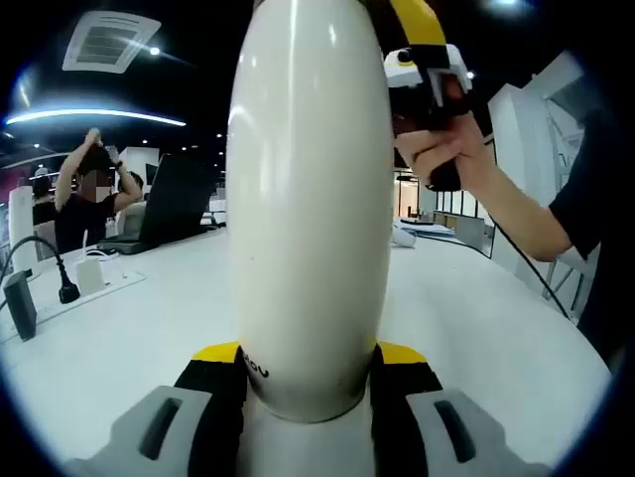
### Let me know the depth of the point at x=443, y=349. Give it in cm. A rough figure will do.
11cm

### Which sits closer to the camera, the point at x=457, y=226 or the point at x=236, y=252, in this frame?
The point at x=236, y=252

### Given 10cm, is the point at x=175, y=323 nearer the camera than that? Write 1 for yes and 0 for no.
0

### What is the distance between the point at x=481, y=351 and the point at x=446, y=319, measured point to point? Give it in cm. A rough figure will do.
6cm

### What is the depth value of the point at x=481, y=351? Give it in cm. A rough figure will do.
10cm

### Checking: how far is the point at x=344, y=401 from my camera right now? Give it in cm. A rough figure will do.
8cm

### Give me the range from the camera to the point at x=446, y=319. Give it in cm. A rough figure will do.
15cm

